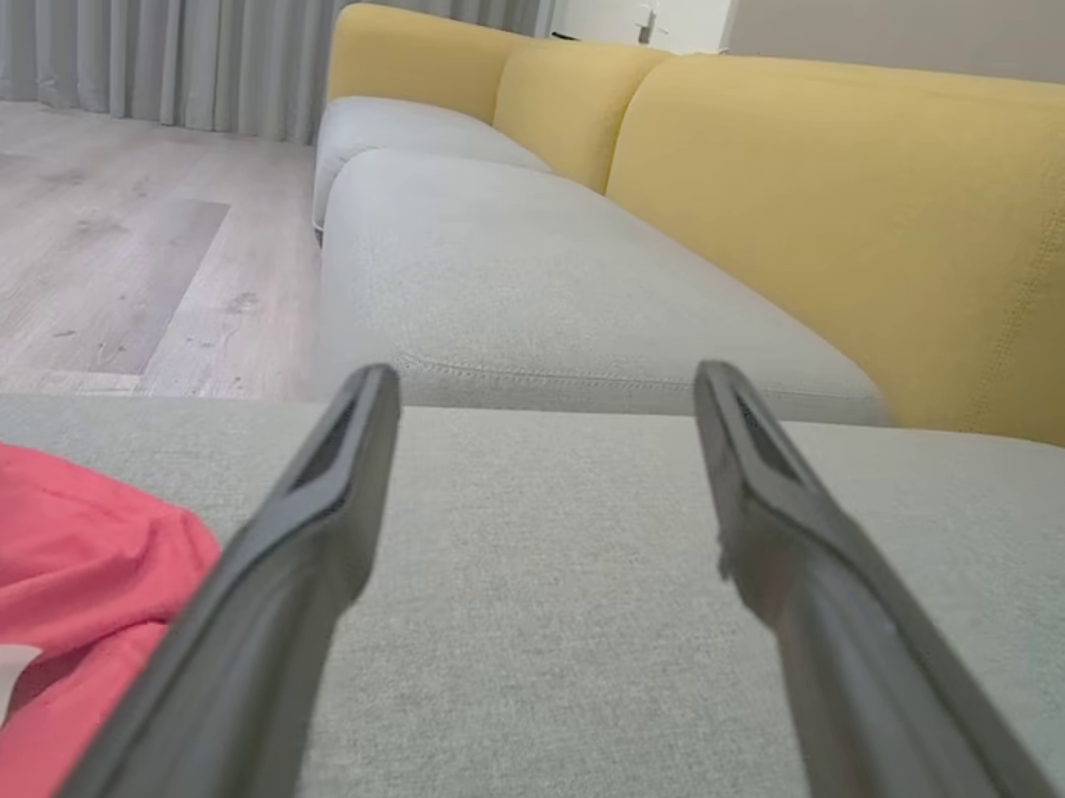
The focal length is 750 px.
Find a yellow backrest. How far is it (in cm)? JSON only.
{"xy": [987, 222], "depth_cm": 76.5}
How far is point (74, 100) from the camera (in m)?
3.125
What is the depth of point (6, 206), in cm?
178.9
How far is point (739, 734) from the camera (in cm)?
25.5
